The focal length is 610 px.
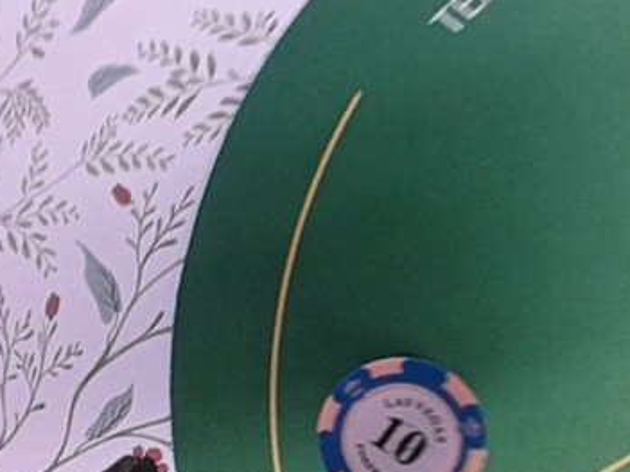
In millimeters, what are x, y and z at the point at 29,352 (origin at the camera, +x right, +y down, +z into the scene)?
(-111, 46, 218)

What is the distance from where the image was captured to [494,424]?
0.17 meters

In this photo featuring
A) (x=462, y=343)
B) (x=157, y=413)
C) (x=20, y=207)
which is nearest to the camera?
(x=462, y=343)

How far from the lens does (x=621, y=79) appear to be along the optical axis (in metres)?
0.18

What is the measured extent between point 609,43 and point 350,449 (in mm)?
152

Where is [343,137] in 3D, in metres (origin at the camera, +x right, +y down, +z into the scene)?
(0.009, -0.032, 0.198)

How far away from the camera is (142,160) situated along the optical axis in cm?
21.7

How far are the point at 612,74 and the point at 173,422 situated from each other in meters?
0.19

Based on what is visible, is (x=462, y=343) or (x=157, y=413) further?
(x=157, y=413)

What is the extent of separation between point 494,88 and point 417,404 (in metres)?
0.11

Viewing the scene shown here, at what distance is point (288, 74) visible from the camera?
0.677 ft

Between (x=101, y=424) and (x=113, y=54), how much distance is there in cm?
13.9

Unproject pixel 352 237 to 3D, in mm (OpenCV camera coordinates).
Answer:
(12, 1, 193)

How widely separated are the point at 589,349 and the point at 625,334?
12 millimetres

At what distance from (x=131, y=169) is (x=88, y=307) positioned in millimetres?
52

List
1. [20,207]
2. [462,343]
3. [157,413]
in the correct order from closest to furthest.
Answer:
[462,343]
[157,413]
[20,207]

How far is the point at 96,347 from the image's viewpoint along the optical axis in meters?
0.21

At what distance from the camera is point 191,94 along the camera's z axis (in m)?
0.22

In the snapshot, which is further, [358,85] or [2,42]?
[2,42]

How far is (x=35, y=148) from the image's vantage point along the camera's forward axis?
0.23m

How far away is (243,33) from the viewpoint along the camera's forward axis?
8.47 inches

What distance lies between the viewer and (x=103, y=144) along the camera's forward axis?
0.22m

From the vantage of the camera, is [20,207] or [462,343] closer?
[462,343]
